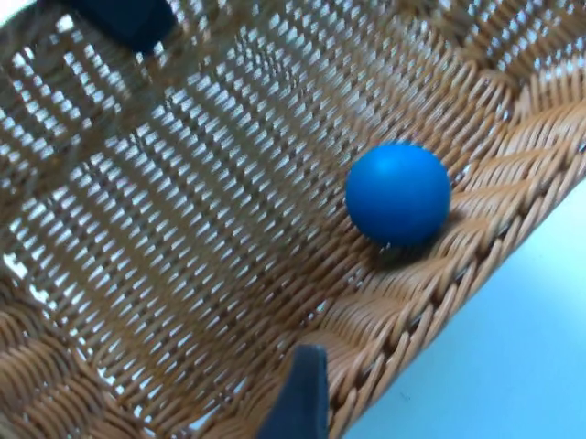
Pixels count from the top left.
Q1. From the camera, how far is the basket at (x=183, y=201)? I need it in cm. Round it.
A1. Approx. 27cm

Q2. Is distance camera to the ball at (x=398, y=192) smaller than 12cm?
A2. No

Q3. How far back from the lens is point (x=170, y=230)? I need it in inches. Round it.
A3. Approx. 10in

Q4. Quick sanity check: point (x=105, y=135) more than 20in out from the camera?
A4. No

